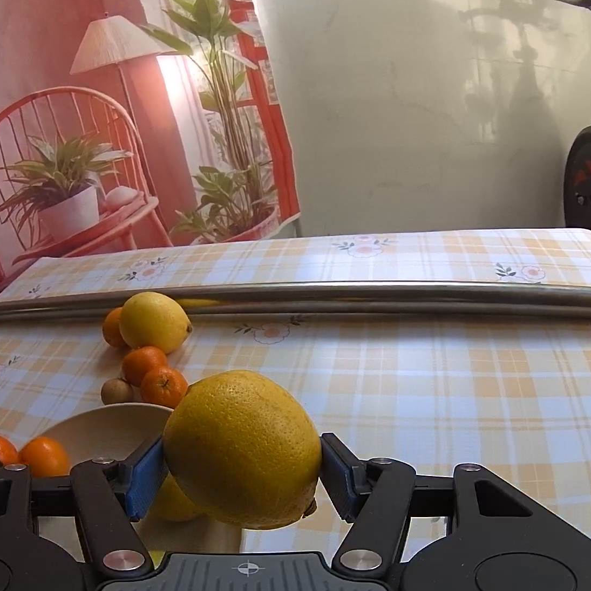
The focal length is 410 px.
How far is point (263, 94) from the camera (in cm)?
100.5
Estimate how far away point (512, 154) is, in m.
1.02
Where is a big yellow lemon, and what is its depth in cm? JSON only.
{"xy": [243, 447], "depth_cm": 11.2}
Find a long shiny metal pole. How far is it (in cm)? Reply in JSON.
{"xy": [370, 294], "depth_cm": 32.0}
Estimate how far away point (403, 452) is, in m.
0.23
